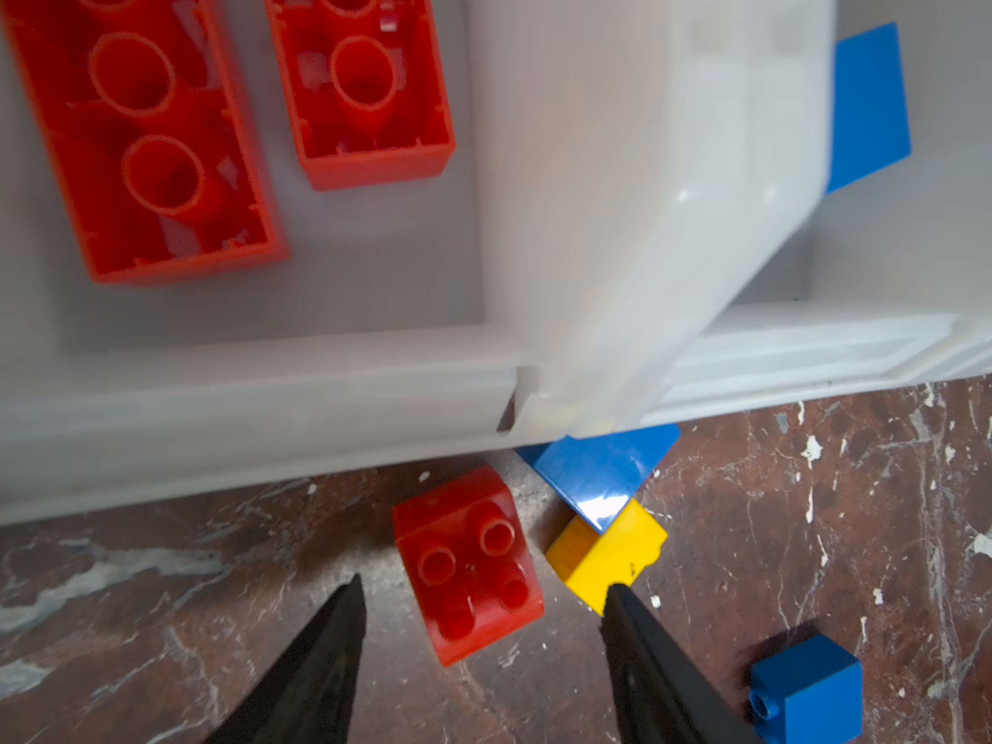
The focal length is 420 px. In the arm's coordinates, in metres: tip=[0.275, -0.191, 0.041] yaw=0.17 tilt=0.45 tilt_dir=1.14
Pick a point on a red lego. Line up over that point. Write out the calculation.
Red lego: at (467, 563)
Going straight down, the gripper lands at: (463, 572)
Error right in the picture ≈ 0.001 m
Error up in the picture ≈ 0.002 m
Picture right, in the arm's axes = (cos(yaw), sin(yaw)) = (cos(0.17), sin(0.17)) = (0.986, 0.169)
Picture up, in the arm's axes = (-sin(yaw), cos(yaw)) = (-0.169, 0.986)
Move = error right × picture right + error up × picture up = 0.001 × (0.986, 0.169) + 0.002 × (-0.169, 0.986) = (0.001, 0.002) m
Target = tip + move = (0.275, -0.191) + (0.001, 0.002) = (0.276, -0.189) m
Distance to move = √(0.001² + 0.002²) = 0.002 m
Lined up to begin with (within 0.02 m)? 0.002 < 0.02, so yes
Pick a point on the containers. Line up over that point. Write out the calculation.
Containers: at (213, 386)
Going straight down, the gripper lands at: (463, 572)
Error right in the picture ≈ -0.047 m
Error up in the picture ≈ 0.052 m
Picture right, in the arm's axes = (cos(yaw), sin(yaw)) = (cos(0.17), sin(0.17)) = (0.986, 0.169)
Picture up, in the arm's axes = (-sin(yaw), cos(yaw)) = (-0.169, 0.986)
Move = error right × picture right + error up × picture up = -0.047 × (0.986, 0.169) + 0.052 × (-0.169, 0.986) = (-0.055, 0.043) m
Target = tip + move = (0.275, -0.191) + (-0.055, 0.043) = (0.220, -0.148) m
Distance to move = √((-0.055)² + 0.043²) = 0.070 m
Lined up to begin with (within 0.02 m)? 0.070 ≥ 0.02, so no
